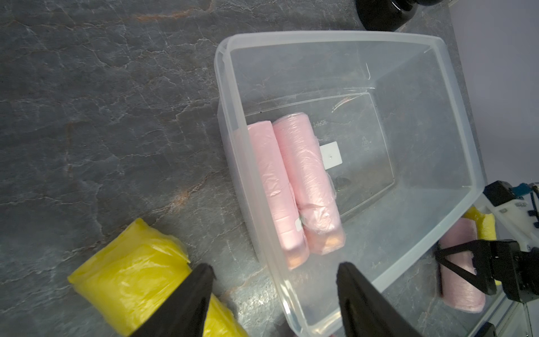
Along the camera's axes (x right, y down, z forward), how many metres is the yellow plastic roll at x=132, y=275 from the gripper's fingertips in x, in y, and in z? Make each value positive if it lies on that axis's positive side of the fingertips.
(-0.090, 0.016, 0.026)
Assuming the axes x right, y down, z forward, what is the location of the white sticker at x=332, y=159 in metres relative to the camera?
(0.084, -0.008, 0.262)
